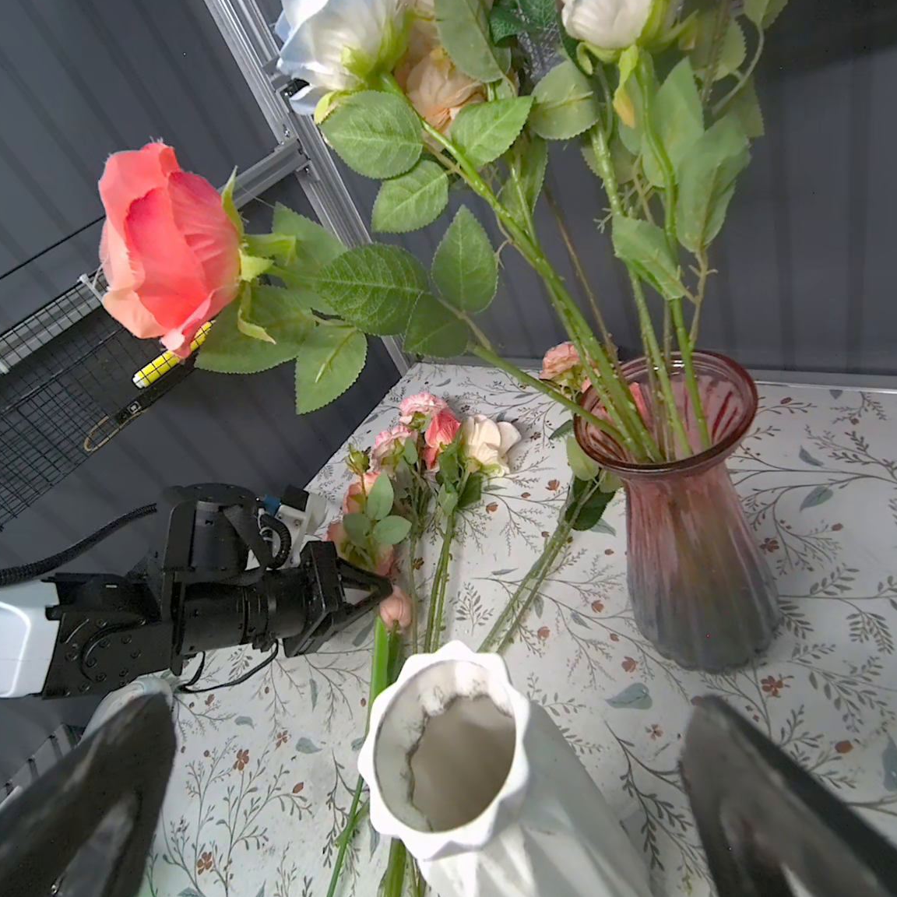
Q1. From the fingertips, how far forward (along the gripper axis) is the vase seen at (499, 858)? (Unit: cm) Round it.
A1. 4

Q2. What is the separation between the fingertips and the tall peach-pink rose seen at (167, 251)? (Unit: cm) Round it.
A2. 18

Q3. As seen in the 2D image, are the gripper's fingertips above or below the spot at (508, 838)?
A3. above

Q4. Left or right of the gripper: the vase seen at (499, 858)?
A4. right

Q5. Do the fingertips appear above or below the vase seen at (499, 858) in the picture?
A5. above

